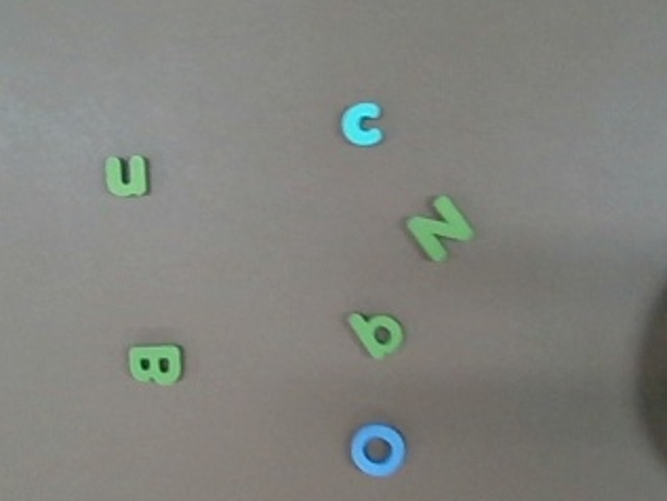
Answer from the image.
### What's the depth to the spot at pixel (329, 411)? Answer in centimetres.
51.2 cm

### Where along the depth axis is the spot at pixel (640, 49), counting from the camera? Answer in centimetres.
50.4 cm

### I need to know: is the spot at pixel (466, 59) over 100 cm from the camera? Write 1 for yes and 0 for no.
0

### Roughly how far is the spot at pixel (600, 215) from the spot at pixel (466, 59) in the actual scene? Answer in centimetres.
12.6 cm

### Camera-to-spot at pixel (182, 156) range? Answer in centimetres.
49.8 cm

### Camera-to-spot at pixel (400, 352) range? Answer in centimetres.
51.1 cm

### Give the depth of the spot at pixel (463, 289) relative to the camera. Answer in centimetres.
51.0 cm

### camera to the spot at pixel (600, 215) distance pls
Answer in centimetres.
51.0 cm

